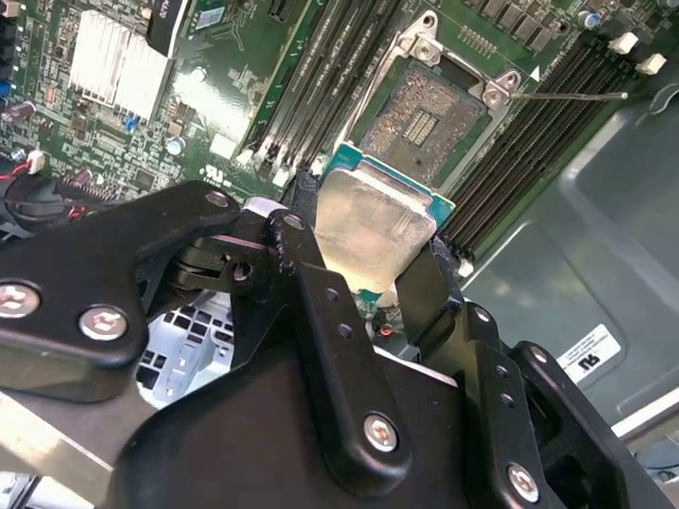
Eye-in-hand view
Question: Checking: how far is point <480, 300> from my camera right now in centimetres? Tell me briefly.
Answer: 27.7 centimetres or so.

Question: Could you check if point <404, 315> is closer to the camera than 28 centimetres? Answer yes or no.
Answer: yes

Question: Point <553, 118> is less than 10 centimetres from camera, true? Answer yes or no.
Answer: no

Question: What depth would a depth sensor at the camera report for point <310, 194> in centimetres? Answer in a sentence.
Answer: That's 13.3 centimetres.

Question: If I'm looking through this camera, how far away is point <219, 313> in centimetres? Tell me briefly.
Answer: Somewhere near 33.6 centimetres.

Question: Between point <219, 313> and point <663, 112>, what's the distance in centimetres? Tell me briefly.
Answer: Straight line: 31.3 centimetres.

